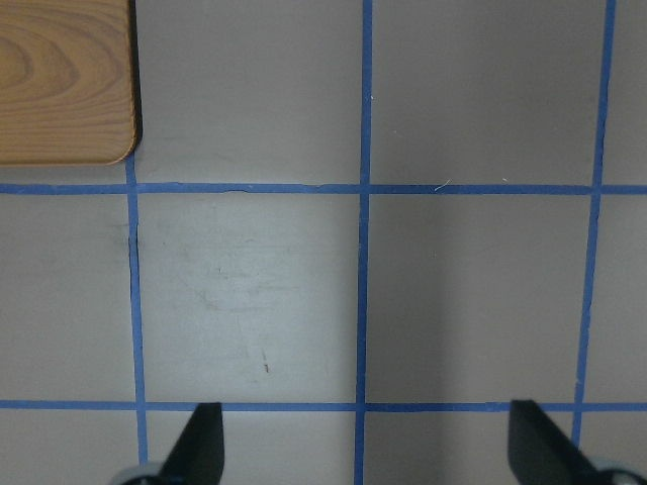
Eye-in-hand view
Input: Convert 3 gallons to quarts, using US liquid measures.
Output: Three US gallons equal 12 quarts.
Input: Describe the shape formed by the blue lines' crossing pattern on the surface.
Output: The blue lines form a grid of roughly square cells.
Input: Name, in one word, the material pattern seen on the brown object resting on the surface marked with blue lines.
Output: Wood
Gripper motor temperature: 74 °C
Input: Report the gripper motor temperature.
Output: The gripper motor temperature is 74 °C.
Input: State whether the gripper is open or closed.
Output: The gripper is open.
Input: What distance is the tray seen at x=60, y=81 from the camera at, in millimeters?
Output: around 465 mm
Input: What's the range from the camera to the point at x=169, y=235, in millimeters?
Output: around 487 mm
